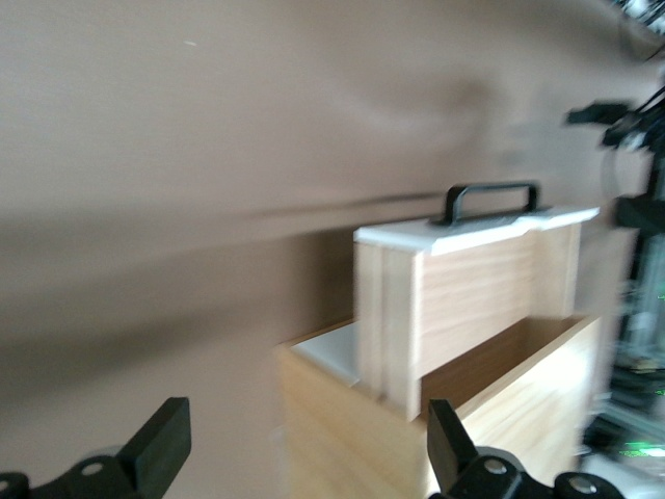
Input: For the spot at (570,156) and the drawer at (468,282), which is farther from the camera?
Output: spot at (570,156)
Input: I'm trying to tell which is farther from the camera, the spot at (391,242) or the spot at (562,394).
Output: spot at (562,394)
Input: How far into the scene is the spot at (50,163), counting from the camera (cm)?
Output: 27.7
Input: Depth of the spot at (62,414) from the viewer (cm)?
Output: 31.2
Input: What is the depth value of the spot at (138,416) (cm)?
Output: 35.1
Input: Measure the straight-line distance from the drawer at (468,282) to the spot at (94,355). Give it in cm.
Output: 37.8
